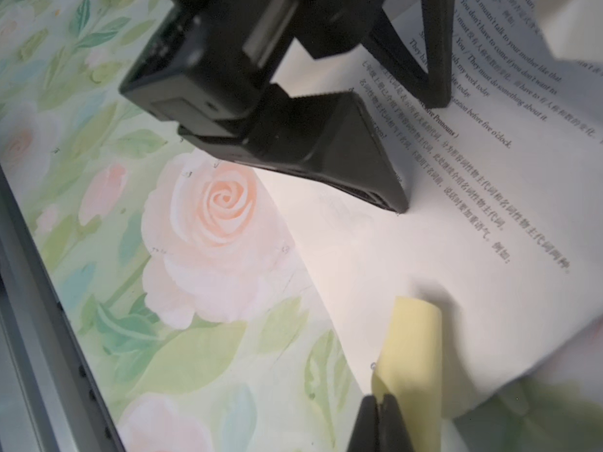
Q1. The point at [217, 409] — depth? No need to be exact.
A1. around 166 millimeters

Q2. From where the camera stands, is the point at [568, 370] or the point at [151, 135] closer?
A2. the point at [568, 370]

Q3. how far away is the point at [381, 290] from the camera in this shot
No need to be exact.
A3. around 144 millimeters

Q4. depth from camera for the point at [514, 68]
No need to be exact.
A4. around 143 millimeters

Q5. What's the z-distance of the point at [201, 341] from the camera? No need to be exact.
A5. around 181 millimeters

Q6. I need the actual distance from the point at [381, 290] to the point at [568, 370], not the on-screen one. No need to be exact.
A6. around 76 millimeters

Q7. Could you estimate how far the point at [145, 303] is from the camera? No need to be exact.
A7. around 205 millimeters

